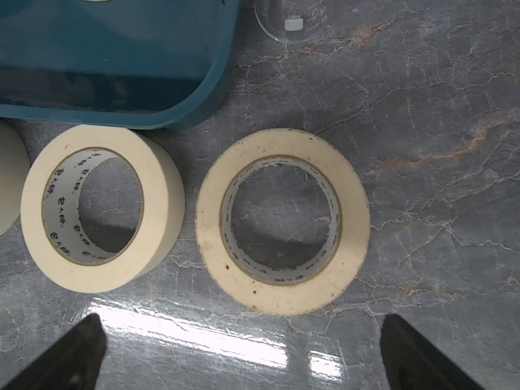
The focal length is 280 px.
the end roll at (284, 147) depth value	191 mm.
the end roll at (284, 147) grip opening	114 mm.
